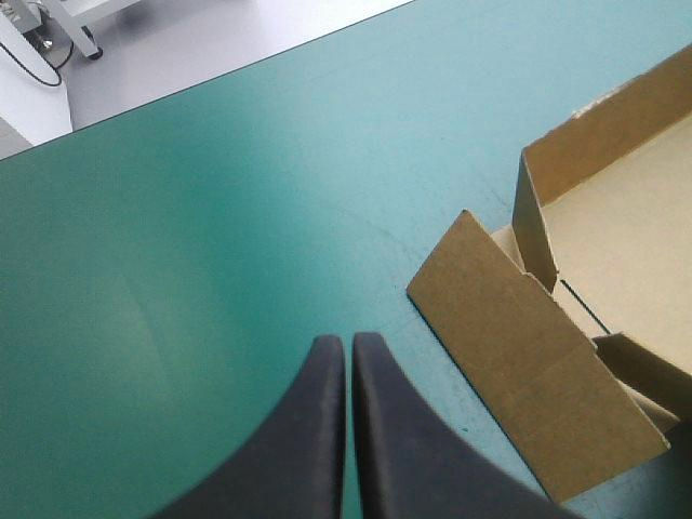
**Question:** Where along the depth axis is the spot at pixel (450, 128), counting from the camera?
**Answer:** 51.1 cm

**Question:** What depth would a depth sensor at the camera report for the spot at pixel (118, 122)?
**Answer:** 58.9 cm

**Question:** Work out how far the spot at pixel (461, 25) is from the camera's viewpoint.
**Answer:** 57.1 cm

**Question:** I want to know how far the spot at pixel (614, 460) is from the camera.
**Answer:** 30.8 cm

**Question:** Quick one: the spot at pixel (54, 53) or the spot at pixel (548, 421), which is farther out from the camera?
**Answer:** the spot at pixel (54, 53)

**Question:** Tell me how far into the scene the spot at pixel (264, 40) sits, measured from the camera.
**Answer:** 162.3 cm

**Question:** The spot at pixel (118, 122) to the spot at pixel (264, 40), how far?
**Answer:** 113.2 cm

